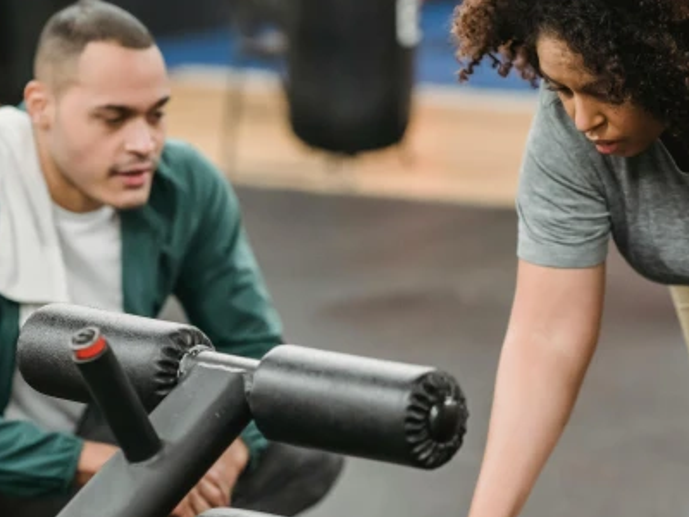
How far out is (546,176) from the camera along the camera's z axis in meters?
1.70

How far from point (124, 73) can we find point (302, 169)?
4.21 metres

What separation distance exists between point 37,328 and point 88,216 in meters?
0.94

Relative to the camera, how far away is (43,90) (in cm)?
212

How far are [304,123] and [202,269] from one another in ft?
10.8

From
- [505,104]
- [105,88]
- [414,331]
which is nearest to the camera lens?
[105,88]

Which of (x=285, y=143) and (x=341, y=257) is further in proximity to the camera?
(x=285, y=143)

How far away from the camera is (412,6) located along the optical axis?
18.5 feet

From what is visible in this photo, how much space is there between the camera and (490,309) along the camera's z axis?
14.2ft

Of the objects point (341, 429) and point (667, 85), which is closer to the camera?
point (341, 429)

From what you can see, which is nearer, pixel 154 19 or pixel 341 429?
pixel 341 429

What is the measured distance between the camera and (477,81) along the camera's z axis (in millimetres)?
7862

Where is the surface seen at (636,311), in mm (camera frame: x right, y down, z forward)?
(752, 135, 4301)

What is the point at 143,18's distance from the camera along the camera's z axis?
925 centimetres

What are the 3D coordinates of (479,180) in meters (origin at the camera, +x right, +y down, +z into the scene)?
(0.48, -0.28, 5.97)

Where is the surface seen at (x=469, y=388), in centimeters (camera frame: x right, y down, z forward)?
(28, 29, 370)

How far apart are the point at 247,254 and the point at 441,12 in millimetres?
7993

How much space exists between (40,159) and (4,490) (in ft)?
1.42

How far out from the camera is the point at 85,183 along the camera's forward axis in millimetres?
2110

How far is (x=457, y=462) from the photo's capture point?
3242mm

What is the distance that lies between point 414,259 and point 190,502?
116 inches

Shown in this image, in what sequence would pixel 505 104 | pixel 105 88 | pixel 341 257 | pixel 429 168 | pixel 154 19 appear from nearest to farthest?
pixel 105 88, pixel 341 257, pixel 429 168, pixel 505 104, pixel 154 19

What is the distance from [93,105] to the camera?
2.06 meters
